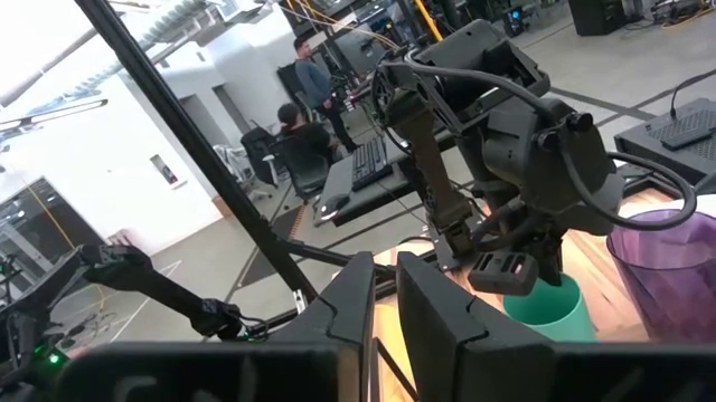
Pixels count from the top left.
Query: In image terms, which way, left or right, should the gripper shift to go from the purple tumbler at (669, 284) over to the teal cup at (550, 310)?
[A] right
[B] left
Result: [B] left
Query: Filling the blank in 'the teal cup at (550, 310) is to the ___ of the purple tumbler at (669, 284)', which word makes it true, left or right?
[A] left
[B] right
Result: [A] left
